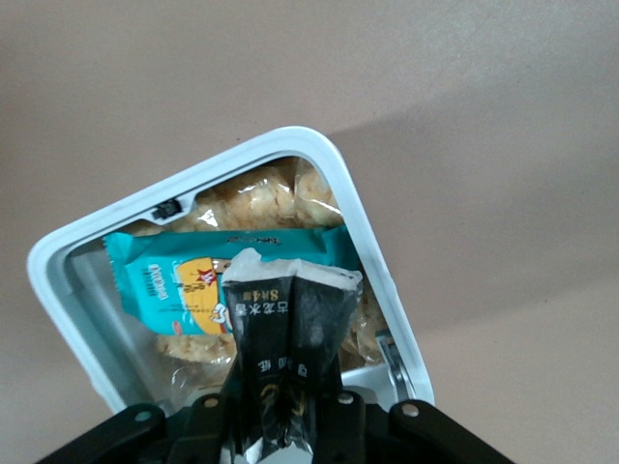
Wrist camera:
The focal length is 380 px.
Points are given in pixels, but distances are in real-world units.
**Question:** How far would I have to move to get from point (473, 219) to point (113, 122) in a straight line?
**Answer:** About 27.0 centimeters.

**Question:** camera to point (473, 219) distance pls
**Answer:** About 26.0 centimeters.

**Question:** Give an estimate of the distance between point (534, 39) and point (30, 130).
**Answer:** About 36.0 centimeters.

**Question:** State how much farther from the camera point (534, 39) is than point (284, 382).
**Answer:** About 10.7 centimeters.

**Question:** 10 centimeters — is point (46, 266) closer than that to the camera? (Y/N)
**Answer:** N.

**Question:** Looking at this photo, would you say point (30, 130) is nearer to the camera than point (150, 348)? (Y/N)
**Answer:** N.

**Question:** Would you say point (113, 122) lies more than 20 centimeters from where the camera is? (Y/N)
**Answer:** Y.

